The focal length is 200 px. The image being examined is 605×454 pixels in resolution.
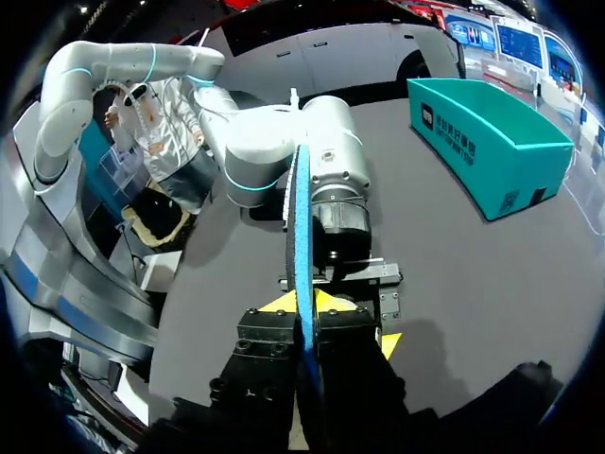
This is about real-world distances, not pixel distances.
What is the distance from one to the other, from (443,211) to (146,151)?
4.338 ft

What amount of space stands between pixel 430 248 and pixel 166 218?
1892 mm

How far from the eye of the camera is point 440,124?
0.310m

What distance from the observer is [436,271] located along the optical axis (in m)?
0.221

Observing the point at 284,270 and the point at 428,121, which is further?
the point at 428,121

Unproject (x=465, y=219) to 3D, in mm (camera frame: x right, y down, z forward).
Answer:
(256, 3, 250)

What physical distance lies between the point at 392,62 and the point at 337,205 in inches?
101.40

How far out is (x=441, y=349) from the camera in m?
0.154

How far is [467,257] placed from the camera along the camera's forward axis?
8.38 inches

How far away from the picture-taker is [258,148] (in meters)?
0.248

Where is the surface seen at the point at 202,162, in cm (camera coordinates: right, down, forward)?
(-61.9, -33.2, 104.6)

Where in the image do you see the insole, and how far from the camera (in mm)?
(300,245), 102 mm

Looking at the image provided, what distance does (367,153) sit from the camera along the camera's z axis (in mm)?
442

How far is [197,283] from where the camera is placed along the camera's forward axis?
326mm

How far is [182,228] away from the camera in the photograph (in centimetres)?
141.9

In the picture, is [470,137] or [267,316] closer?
[267,316]

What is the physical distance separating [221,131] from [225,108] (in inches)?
2.70

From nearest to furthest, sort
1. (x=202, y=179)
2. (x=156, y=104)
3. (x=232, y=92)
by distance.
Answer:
(x=156, y=104)
(x=202, y=179)
(x=232, y=92)
